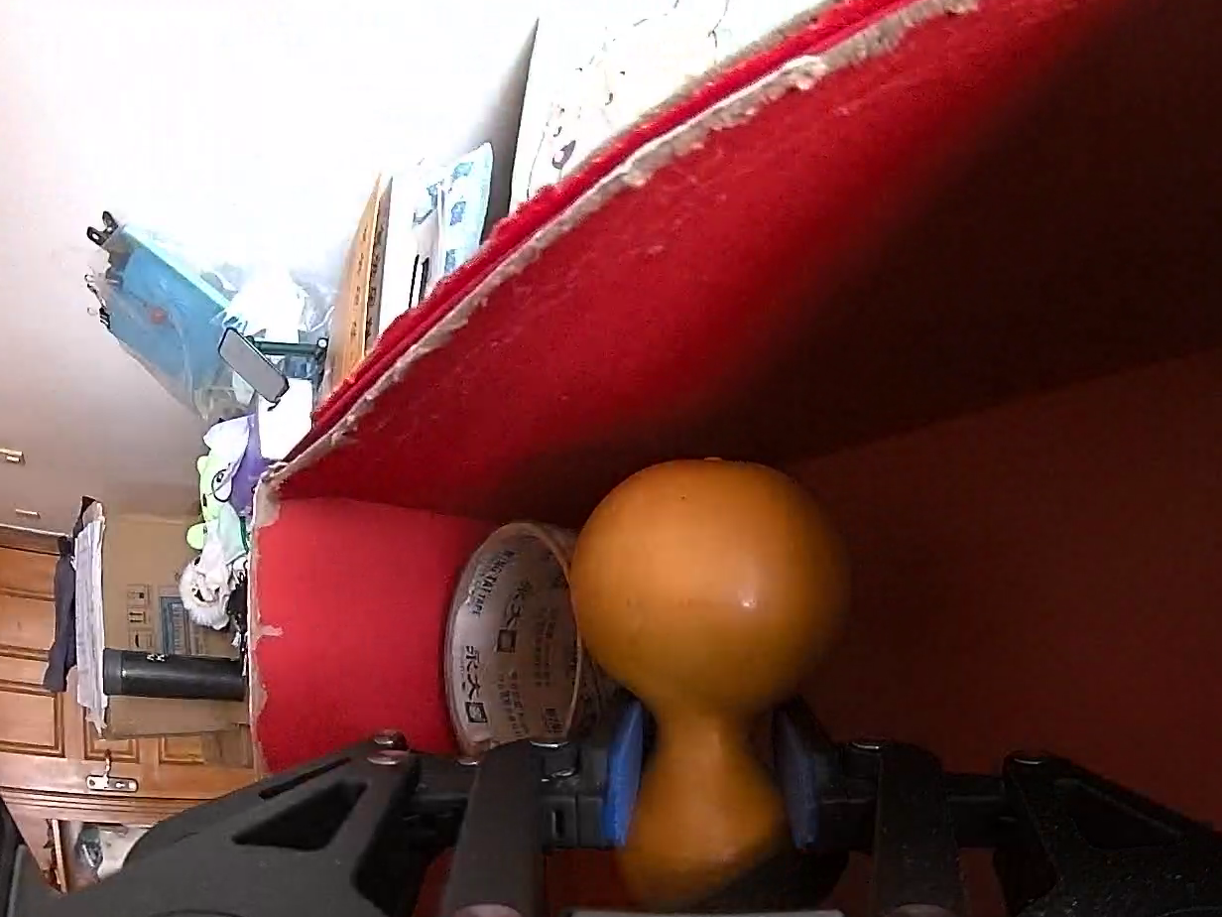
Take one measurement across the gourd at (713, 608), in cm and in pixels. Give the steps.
Actual size ≈ 6.7 cm
Edge pixels: (688, 460), (757, 865)
Size in pixels = √((757 - 688)² + (865 - 460)²) = 411 px
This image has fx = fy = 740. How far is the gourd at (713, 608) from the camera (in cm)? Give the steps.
Distance = focal length · actual size / size in pixels = 740 · 6.7 / 411 = 12.1 cm
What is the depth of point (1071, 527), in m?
0.161
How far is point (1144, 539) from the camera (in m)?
0.149
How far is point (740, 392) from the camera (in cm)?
16.3
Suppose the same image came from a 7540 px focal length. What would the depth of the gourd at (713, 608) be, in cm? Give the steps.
Distance = focal length · actual size / size in pixels = 7540 · 6.7 / 411 = 122.9 cm
